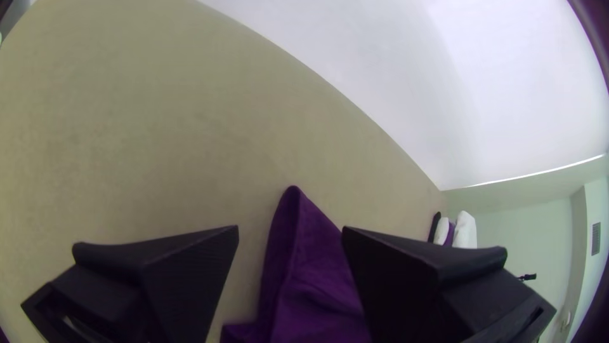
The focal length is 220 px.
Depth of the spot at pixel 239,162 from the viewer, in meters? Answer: 0.190 m
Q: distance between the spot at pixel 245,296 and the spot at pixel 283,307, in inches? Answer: 1.5 in
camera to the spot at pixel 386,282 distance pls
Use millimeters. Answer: 63 mm
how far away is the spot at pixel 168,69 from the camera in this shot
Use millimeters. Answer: 154 mm
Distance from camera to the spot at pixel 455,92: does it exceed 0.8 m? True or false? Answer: False
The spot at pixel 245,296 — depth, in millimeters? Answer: 171 mm
